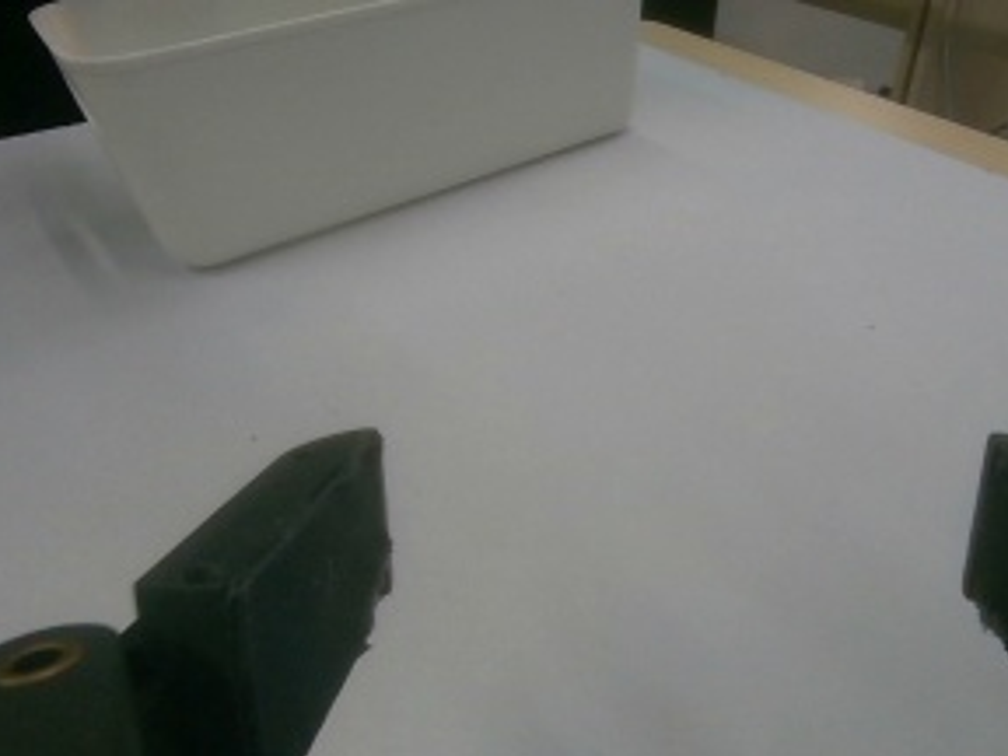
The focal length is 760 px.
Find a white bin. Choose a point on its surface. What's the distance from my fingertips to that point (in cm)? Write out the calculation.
Where the fingertips would meet: at (668, 464), depth ≈ 11.2 cm
White bin: at (285, 113), depth ≈ 32.2 cm
Forward = object depth - fingertip depth = 32.2 - 11.2 = 21.0 cm
Right of the fingertips ≈ -14.6 cm
Down from the fingertips ≈ -13.7 cm
Total distance = √(forward² + right² + down²) = √(21.0² + (-14.6)² + (-13.7)²) = 29.0 cm
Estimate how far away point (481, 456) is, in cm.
25.9
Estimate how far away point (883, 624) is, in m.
0.212
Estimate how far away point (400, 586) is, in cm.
22.2
